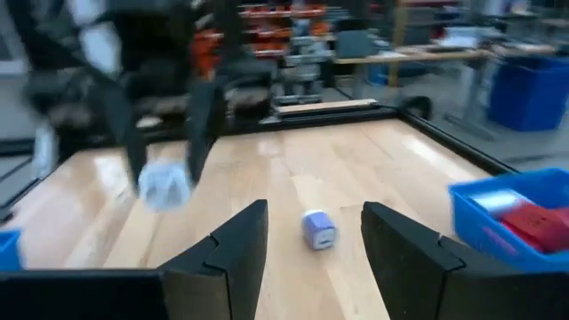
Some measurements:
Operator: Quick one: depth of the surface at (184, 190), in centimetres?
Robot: 19.1 centimetres.
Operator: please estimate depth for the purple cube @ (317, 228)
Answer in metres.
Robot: 0.308 metres.
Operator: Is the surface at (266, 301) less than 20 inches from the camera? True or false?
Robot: True.
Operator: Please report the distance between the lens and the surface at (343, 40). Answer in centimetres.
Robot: 211.1 centimetres.
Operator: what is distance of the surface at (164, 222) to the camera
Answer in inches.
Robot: 14.8 inches.
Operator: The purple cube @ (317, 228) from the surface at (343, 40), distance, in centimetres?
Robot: 208.1 centimetres.
